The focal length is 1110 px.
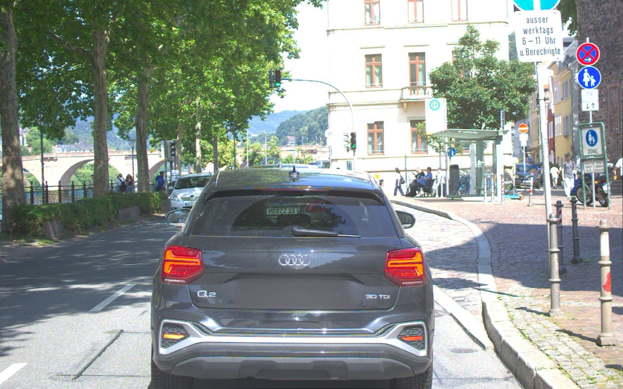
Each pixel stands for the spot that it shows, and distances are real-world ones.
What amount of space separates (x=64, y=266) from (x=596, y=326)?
451 inches

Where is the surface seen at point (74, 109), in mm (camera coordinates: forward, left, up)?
(48019, 10143, 3481)

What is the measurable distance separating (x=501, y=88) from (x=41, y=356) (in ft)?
120

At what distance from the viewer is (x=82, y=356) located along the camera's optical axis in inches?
349

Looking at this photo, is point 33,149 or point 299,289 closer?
point 299,289

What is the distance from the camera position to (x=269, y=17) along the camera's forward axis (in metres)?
37.7

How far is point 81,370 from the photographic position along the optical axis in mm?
8263

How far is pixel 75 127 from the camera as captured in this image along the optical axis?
49.0m

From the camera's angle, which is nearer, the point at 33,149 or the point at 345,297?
the point at 345,297

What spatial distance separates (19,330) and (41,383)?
292 centimetres

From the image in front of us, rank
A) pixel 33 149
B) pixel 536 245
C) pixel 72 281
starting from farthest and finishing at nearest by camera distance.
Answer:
pixel 33 149, pixel 536 245, pixel 72 281

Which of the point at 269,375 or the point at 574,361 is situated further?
the point at 574,361

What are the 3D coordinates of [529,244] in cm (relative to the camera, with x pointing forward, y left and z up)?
(1882, -372, -92)

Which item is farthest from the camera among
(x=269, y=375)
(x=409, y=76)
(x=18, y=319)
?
(x=409, y=76)

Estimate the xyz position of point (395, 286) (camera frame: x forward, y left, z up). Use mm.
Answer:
(6435, -499, -552)

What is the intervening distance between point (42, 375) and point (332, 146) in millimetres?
60840

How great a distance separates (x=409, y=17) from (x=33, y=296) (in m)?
56.8

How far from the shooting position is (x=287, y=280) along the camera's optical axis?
20.8 ft

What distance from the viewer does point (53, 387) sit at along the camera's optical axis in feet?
25.2

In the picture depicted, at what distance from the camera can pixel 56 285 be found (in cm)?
1530

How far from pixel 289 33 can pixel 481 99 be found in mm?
8120

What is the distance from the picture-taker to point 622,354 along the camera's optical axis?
784 centimetres

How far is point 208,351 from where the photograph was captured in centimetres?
635
